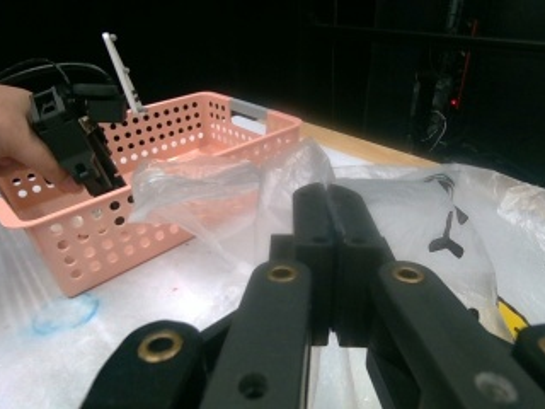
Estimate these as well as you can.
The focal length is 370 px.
Give me the range from the camera to the spot at pixel <176, 33>. I need it in metres. No need to be exact. Number only.
1.1

Give me the range from the camera to the spot at pixel <450, 96>. I need it in metres. No need to be exact. Number only.
1.8

Give me the range from the camera to the spot at pixel <467, 91>. I need it in metres. No need to be exact. Number only.
1.8

Give me the range from the camera to the spot at pixel <179, 60>. I need it in metres. No need to be exact. Number only.
1.1

Give me the range from the camera to the spot at pixel <300, 48>. I need it in metres. No need to be exact. Number only.
1.3

